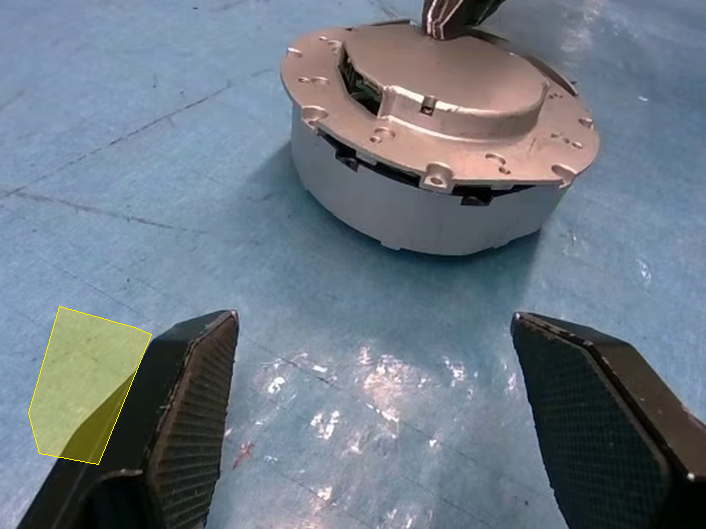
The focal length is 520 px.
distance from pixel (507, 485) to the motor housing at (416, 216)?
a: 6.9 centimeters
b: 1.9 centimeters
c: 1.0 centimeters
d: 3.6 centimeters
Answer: a
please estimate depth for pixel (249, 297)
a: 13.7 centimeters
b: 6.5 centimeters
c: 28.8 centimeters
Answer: a
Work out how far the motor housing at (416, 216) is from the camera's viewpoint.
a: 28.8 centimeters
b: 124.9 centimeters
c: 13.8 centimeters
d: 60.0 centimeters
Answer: c
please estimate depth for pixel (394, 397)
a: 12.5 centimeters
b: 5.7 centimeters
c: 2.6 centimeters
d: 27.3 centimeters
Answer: a
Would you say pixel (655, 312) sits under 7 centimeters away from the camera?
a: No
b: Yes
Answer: a
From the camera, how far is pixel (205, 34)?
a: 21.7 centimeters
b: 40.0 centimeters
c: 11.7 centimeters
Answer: a
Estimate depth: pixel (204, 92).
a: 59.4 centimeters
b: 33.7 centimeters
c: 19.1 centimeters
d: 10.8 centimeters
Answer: c
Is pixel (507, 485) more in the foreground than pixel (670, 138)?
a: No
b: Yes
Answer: b
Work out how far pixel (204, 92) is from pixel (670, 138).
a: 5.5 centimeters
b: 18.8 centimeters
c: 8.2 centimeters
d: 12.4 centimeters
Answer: b
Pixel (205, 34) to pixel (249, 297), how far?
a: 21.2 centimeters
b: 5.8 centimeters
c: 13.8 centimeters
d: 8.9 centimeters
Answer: c
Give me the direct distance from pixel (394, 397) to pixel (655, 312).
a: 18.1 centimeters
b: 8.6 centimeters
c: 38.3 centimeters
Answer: b
